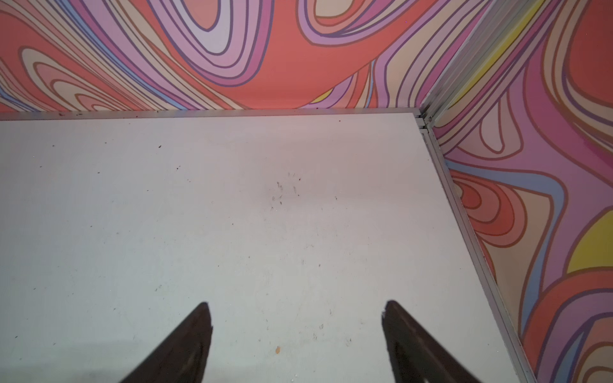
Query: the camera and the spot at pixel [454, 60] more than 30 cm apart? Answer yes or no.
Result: Yes.
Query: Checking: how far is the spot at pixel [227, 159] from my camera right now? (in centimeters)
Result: 40.2 cm.
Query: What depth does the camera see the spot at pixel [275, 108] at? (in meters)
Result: 0.474 m.
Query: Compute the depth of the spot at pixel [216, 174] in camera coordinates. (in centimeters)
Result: 38.6 cm.
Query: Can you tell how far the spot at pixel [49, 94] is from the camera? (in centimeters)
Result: 40.6 cm.
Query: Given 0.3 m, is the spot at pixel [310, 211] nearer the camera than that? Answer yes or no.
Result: No.
